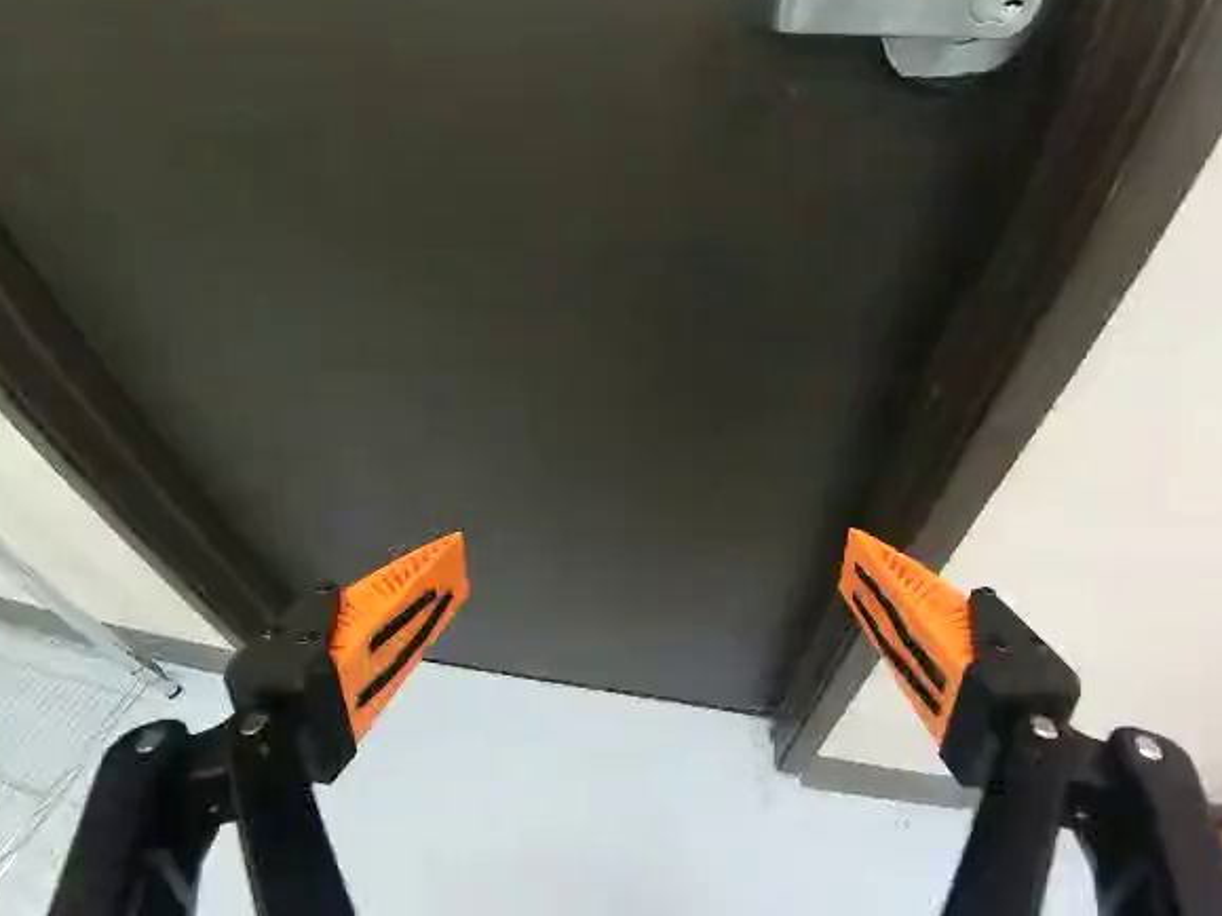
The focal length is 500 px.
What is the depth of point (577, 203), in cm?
38.0
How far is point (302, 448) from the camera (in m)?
0.61
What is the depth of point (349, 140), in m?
0.38
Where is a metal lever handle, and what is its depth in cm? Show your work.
Position in the image: (974, 3)
Edges: (777, 2), (1041, 2)
Apparent span = 1041 − 777 = 264 px
Real span ≈ 12.1 cm
Depth = focal length × real span / apparent span = 500 × 12.1 / 264 = 22.9 cm
